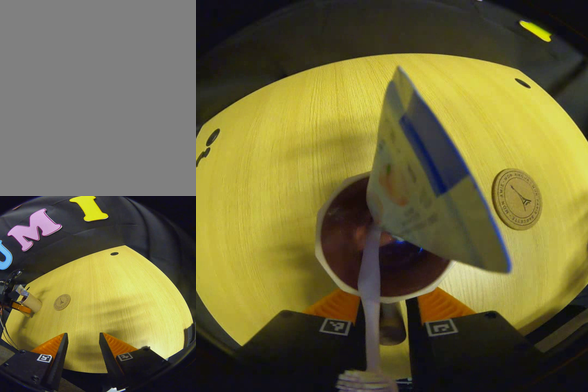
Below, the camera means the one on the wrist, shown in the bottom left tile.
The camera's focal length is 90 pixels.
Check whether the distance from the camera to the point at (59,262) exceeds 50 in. no
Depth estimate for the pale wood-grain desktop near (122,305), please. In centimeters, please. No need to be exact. It's about 27 cm away.
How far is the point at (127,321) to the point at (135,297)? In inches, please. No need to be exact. Roughly 4 in in a straight line.
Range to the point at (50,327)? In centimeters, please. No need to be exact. Estimated at 29 cm.
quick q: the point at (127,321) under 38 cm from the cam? yes
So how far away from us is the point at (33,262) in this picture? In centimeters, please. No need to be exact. Approximately 55 cm.
